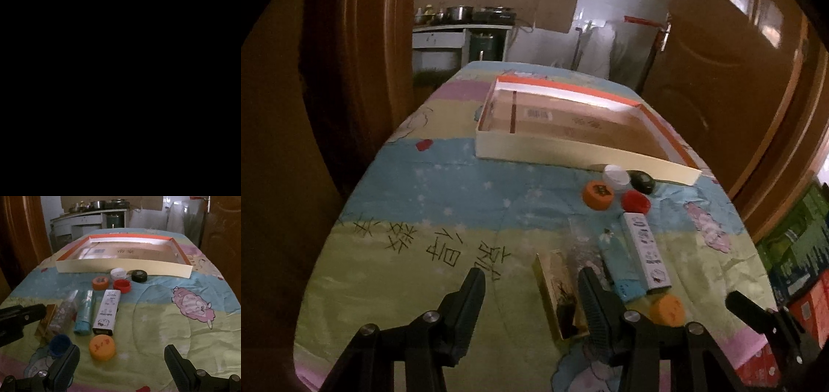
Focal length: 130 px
The estimated depth of the orange cap @ column 102, row 348 from the camera is 5.1 inches.
The camera is separated from the spot at column 156, row 243 by 16.6 inches.
The distance from the camera to the shallow cardboard tray @ column 124, row 263 comes out to 10.0 inches.
Judging by eye, the table @ column 167, row 335 is 5.9 inches from the camera.
Given the teal tube @ column 84, row 315 and the spot at column 114, row 230, the farther one from the lens is the spot at column 114, row 230.
The distance from the camera to the white box @ column 107, row 312 comes out to 6.7 inches.
In the comparison between the spot at column 124, row 221 and the spot at column 99, row 372, the closer to the camera is the spot at column 99, row 372.
